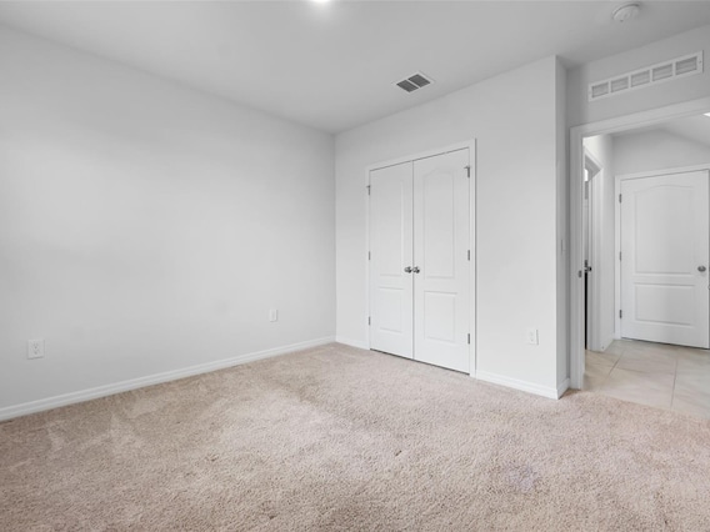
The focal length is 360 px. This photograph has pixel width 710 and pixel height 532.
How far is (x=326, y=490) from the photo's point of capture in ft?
5.36

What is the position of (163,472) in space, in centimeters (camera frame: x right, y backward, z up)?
(-94, -181, -102)

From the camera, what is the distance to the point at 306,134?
4160mm

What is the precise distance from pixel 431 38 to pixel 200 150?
2180 millimetres

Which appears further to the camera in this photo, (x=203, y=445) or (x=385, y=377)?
(x=385, y=377)

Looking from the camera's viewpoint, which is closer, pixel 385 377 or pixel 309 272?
pixel 385 377

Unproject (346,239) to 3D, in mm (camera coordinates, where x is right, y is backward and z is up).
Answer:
(-89, -4332, 323)

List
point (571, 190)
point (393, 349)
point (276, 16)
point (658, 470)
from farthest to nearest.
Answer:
point (393, 349)
point (571, 190)
point (276, 16)
point (658, 470)

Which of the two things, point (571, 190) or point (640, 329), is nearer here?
point (571, 190)

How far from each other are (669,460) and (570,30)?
264 centimetres

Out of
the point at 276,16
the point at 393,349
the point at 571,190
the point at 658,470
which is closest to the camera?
the point at 658,470

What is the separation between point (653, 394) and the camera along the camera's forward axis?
2662 millimetres

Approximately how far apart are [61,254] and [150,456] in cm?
162

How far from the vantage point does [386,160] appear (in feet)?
12.6

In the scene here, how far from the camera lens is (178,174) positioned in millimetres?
3197

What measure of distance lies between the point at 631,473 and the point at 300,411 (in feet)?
6.19

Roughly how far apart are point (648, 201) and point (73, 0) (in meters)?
5.62

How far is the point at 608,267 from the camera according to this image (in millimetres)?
4180

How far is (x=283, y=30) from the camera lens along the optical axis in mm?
2433

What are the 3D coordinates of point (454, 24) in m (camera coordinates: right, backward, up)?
(0.65, -2.32, 1.57)

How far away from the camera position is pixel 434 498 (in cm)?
155

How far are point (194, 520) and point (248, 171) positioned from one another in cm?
297

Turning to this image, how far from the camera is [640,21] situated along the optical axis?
2227 mm
